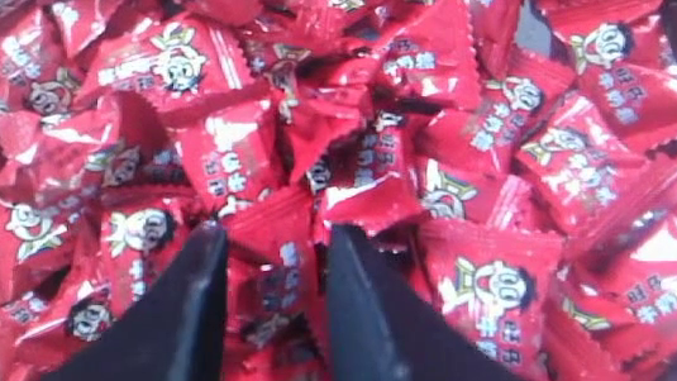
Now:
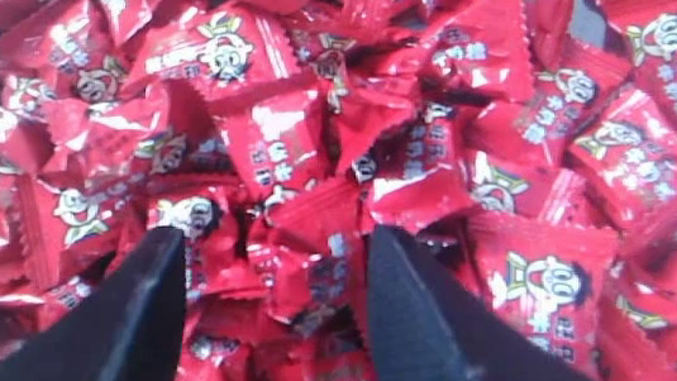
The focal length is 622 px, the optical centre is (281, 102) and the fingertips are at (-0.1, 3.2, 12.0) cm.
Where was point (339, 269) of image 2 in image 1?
[292, 279]
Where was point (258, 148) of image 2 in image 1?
[212, 159]
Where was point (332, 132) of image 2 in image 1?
[285, 141]
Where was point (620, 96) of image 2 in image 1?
[565, 103]
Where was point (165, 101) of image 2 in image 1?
[116, 114]
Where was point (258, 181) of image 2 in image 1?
[212, 192]
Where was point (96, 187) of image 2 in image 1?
[47, 201]
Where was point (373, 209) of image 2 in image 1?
[326, 217]
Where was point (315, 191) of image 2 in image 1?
[268, 201]
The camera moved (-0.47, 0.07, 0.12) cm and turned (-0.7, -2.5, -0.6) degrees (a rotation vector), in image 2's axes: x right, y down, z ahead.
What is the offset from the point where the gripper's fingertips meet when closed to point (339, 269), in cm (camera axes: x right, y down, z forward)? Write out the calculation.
Same point in image 1: (292, 279)
Lens distortion: small
Without the rotation = (292, 279) rotated by (0.7, 2.5, 0.6) degrees = (317, 271)
Disparity in x = 317 - 339 = -22 px
Pixels from centre = 317 - 281 = 36 px
Depth = (focal length * move right - pixels from centre * move ahead) / disparity = (622 * (-0.47) - 36 * 0.12) / (-22) = (-292.34 - 4.32) / (-22) = -296.66 / (-22) = 13.5 cm
Right of the camera = (x - centre x) * depth / focal length = (339 - 281) * 13.5 / 622 = 1.3 cm
Down from the camera = (y - centre y) * depth / focal length = (269 - 102) * 13.5 / 622 = 3.6 cm
Offset = (right, down, depth) - fingertips = (1.3, 3.6, 13.5) - (-0.1, 3.2, 12.0) = (1.4, 0.4, 1.5) cm
Between the fingers? maybe
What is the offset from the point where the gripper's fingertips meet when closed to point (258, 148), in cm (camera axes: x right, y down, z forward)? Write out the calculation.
Same point in image 1: (212, 159)
Lens distortion: small
Without the rotation = (212, 159) rotated by (0.7, 2.5, 0.6) degrees = (239, 151)
Disparity in x = 239 - 258 = -19 px
Pixels from centre = 239 - 281 = -42 px
Depth = (focal length * move right - pixels from centre * move ahead) / disparity = (622 * (-0.47) - (-42) * 0.12) / (-19) = (-292.34 - (-5.04)) / (-19) = -287.3 / (-19) = 15.1 cm
Right of the camera = (x - centre x) * depth / focal length = (258 - 281) * 15.1 / 622 = -0.6 cm
Down from the camera = (y - centre y) * depth / focal length = (148 - 102) * 15.1 / 622 = 1.1 cm
Offset = (right, down, depth) - fingertips = (-0.6, 1.1, 15.1) - (-0.1, 3.2, 12.0) = (-0.5, -2.1, 3.1) cm
Between the fingers? no
